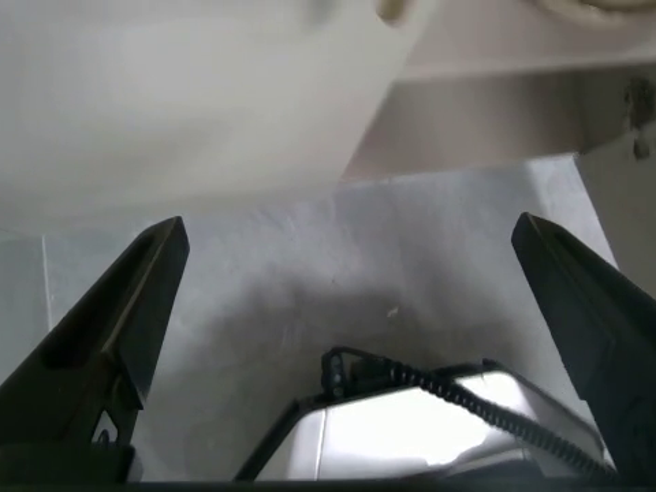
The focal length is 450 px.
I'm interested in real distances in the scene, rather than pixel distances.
The direct distance between point column 222, row 231 and point column 187, row 443 works out to 32.8 cm.
Measured from the camera, point column 394, row 253 sits behind point column 25, row 130 by 45.4 cm.
Point column 222, row 231 sits 70.5 cm from the camera.
A straight line from point column 25, row 130 to point column 526, row 43 would be 34.9 cm long.
